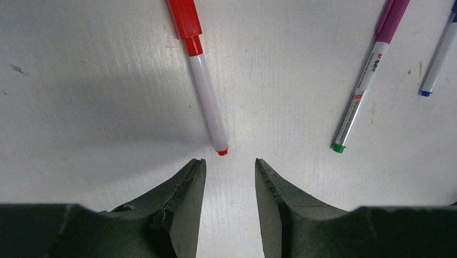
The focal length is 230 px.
If a laser pointer held at the magenta cap at (383, 37) put its dot on the red pen cap at (187, 17), in which direction across the image was it shining, right or left?
Answer:
Left.
When listing objects in order starting from the image's left edge, does the magenta cap at (383, 37) come after or before the gripper?
Answer:
After.
With only the camera's flash lighting them and equally reflective surfaces, which should I tell someone will look dimmer, the magenta cap at (383, 37) or the red pen cap at (187, 17)?
Answer:
The magenta cap.
